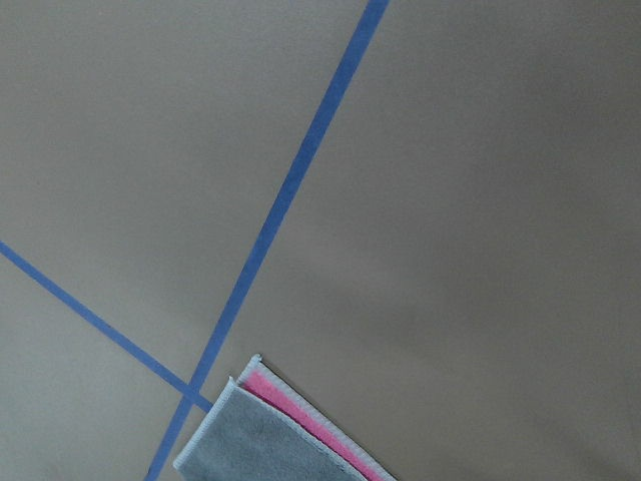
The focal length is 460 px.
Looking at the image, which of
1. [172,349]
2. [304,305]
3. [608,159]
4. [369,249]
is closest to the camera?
[608,159]

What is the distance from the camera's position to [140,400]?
0.363 metres

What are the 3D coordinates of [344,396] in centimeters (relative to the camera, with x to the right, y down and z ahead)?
(1.5, 10.1, 29.7)

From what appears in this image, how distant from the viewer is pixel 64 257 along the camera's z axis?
36.2 cm

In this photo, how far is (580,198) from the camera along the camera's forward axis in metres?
0.228

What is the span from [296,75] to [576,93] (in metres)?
0.146

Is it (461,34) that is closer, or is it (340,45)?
(461,34)

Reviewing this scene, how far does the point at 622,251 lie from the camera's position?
0.226m

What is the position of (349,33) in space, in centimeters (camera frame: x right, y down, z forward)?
(1.5, -11.2, 25.2)

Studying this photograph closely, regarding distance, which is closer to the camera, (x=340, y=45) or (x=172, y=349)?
(x=340, y=45)

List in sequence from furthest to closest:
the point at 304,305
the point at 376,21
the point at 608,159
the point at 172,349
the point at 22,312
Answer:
the point at 22,312, the point at 172,349, the point at 304,305, the point at 376,21, the point at 608,159

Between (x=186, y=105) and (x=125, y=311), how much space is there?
0.534 feet

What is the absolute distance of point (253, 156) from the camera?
0.941 feet

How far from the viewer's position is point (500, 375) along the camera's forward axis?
0.850 feet

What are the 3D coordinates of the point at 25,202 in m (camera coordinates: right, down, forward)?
(-0.234, -0.029, 0.366)

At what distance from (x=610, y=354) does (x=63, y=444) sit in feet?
1.418

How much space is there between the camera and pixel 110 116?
12.57 inches

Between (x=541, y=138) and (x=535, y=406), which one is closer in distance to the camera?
(x=541, y=138)

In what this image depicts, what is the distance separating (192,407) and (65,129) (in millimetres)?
224

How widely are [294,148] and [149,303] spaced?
0.535 ft

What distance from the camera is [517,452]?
0.867 feet

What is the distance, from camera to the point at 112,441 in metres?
0.384

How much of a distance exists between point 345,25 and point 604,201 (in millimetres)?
161
